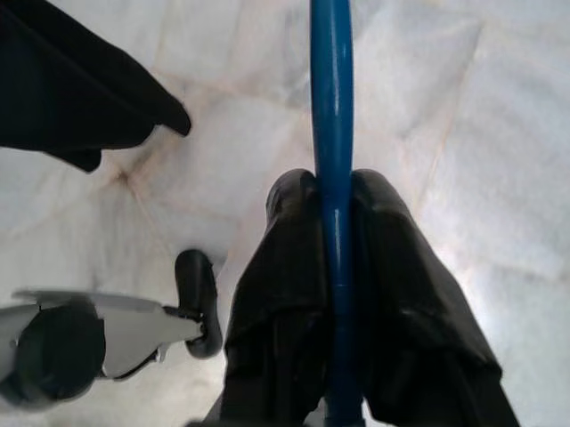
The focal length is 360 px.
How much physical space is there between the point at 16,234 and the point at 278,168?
1.704 feet

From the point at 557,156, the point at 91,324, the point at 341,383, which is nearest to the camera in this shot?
the point at 341,383

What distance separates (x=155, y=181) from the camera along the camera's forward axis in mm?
661

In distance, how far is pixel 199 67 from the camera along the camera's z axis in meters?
0.671

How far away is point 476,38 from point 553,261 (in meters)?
0.403

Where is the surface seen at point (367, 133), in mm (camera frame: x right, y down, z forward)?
(144, -131, 631)

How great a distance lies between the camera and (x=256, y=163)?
648mm

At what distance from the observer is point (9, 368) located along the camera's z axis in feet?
0.892

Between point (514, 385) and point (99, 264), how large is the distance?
75.2cm

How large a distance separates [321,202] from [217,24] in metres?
0.699

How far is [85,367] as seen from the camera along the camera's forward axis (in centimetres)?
31.6

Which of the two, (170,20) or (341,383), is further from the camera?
(170,20)

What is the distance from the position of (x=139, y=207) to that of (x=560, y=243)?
733mm

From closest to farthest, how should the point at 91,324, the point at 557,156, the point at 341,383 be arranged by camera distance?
the point at 341,383, the point at 91,324, the point at 557,156

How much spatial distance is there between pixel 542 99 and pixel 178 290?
0.694 m

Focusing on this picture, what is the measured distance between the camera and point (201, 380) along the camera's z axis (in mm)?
622

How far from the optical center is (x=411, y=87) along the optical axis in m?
0.627

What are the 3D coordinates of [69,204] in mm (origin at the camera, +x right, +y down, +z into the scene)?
(-410, -8, 676)

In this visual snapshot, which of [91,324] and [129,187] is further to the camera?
[129,187]

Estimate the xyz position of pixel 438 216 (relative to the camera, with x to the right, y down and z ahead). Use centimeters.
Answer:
(26.5, 1.4, 61.8)

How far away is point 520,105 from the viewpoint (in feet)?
2.001

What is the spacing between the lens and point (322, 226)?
7.3 cm

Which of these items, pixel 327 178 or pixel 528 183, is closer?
pixel 327 178
